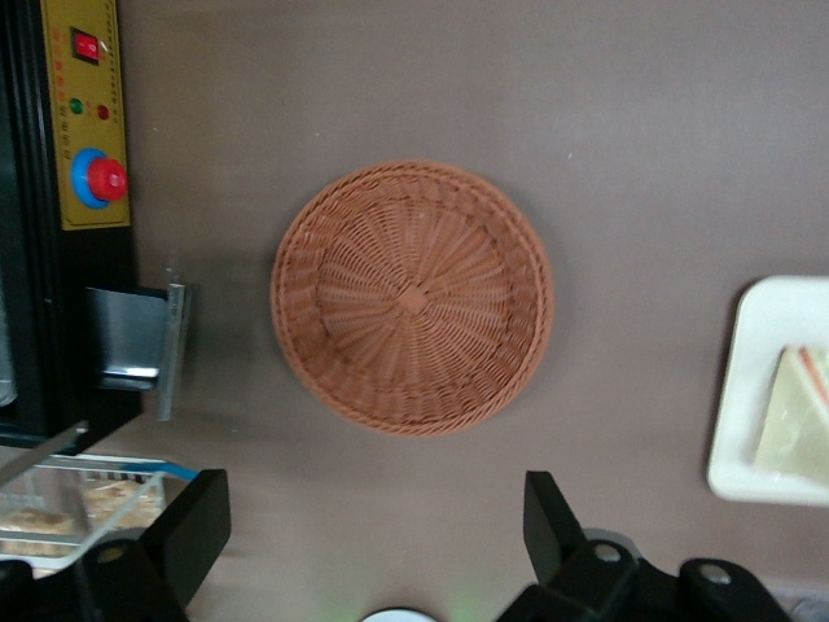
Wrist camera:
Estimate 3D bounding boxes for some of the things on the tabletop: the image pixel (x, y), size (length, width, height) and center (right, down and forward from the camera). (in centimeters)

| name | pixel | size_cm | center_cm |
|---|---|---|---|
| round wicker basket | [409, 297] | [28.3, 28.1, 5.7] | [-0.3, -1.1, 54.6] |

